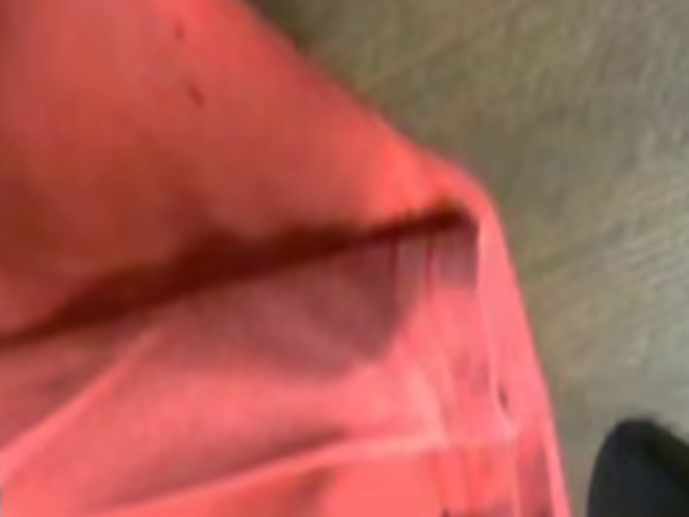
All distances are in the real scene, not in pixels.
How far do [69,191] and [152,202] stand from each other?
0.02m

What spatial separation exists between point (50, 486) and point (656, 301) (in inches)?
5.01

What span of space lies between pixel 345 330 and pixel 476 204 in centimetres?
3.3

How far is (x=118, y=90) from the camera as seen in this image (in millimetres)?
168

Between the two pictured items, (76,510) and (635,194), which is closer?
(635,194)

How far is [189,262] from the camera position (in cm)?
17.1

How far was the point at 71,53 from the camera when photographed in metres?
0.17

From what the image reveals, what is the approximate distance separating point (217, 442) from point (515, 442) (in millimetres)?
58

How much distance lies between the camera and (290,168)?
0.16 m

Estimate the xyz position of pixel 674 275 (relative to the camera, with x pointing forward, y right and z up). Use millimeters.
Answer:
(157, 59, -3)

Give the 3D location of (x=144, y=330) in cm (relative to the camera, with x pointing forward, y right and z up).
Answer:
(17.0, -4.1, -1.5)

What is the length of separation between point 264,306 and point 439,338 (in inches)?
1.33

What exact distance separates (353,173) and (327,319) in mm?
28

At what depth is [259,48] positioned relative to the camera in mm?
162

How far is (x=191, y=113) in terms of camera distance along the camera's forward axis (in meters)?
0.17

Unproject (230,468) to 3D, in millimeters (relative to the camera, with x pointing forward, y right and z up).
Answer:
(172, -23, -43)

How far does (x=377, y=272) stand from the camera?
15.8 centimetres

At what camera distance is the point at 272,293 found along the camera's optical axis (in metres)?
0.16

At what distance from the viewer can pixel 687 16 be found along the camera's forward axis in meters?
0.15
